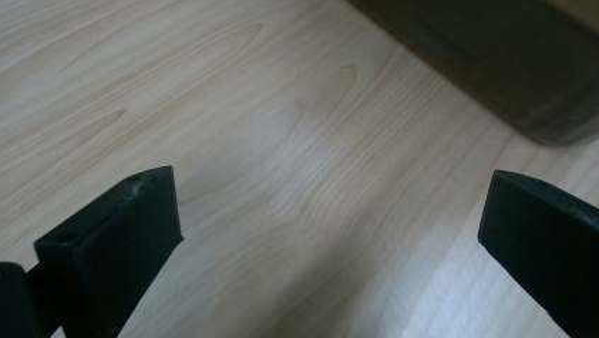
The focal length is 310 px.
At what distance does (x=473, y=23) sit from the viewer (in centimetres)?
15.7

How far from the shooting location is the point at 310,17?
205 millimetres

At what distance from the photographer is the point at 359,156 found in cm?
16.1

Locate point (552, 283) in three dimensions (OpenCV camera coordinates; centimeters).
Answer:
(5.7, 2.6, 6.9)

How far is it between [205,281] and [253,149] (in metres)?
0.07

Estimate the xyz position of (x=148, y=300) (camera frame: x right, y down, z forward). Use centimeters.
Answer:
(-6.2, 5.4, 12.5)

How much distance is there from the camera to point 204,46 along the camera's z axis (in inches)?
7.40

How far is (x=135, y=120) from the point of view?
162mm

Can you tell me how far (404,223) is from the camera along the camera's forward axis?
147 mm

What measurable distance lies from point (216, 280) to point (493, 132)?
0.17m

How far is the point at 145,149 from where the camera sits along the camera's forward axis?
155 millimetres

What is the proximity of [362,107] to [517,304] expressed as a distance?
0.12m

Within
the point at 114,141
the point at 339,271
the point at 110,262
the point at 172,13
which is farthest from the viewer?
the point at 172,13

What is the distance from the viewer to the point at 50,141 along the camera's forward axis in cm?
15.4

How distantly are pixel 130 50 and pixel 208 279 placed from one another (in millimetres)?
143

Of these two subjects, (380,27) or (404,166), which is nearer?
(404,166)

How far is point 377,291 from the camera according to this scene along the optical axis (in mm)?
133

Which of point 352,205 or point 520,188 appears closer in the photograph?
point 520,188

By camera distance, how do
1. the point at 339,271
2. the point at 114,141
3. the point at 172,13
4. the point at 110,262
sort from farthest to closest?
the point at 172,13 → the point at 114,141 → the point at 339,271 → the point at 110,262

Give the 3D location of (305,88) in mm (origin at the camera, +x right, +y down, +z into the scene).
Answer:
(3, -46, 179)

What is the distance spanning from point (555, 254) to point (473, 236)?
0.08m

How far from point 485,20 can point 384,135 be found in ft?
0.24

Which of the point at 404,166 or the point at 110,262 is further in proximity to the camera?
the point at 404,166
